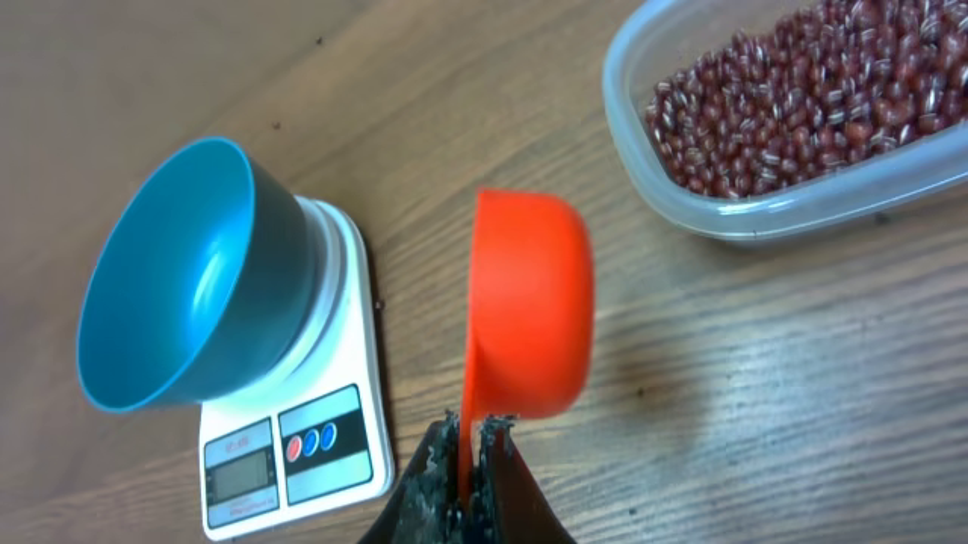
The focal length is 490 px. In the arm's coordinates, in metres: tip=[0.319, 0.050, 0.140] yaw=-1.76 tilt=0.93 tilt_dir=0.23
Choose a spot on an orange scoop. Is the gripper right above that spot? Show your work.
Orange scoop: pixel (530, 304)
Where the gripper would land: (643, 463)
Error right in the image ≈ 0.015 m, ignoring height (the point only appears left of the landing spot because of the viewpoint)
Error up in the image ≈ 0.025 m
Image right, in the arm's axes = (cos(yaw), sin(yaw)) = (cos(-1.76), sin(-1.76)) = (-0.188, -0.982)
Image up, in the arm's axes = (-sin(yaw), cos(yaw)) = (0.982, -0.188)
Move = error right · image right + error up · image up = 0.015 · (-0.188, -0.982) + 0.025 · (0.982, -0.188) = (0.022, -0.019) m
New position = tip + move = (0.319, 0.050) + (0.022, -0.019) = (0.341, 0.031) m
Length of the move = √(0.022² + (-0.019)²) = 0.029 m
Lined up (within 0.02 m)? 0.029 ≥ 0.02, so no
